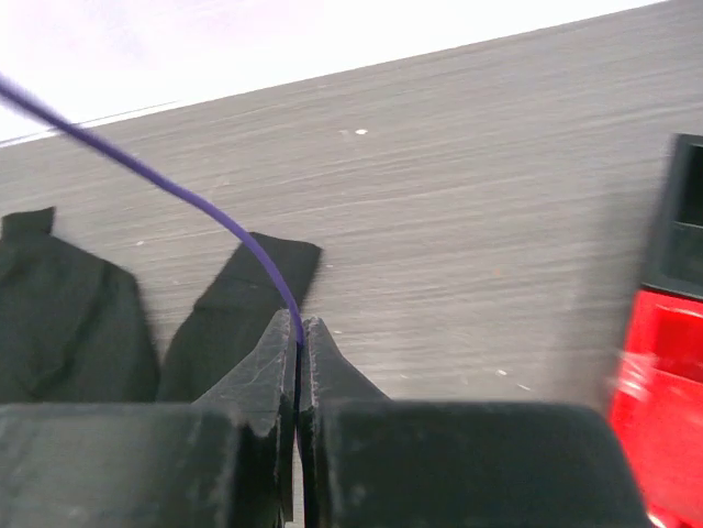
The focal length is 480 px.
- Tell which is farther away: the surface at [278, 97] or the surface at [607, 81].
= surface at [278, 97]
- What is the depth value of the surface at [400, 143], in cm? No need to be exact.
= 48
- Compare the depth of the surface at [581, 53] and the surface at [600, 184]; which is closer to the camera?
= surface at [600, 184]
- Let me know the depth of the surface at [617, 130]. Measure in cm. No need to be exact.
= 44
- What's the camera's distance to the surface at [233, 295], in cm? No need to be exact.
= 41
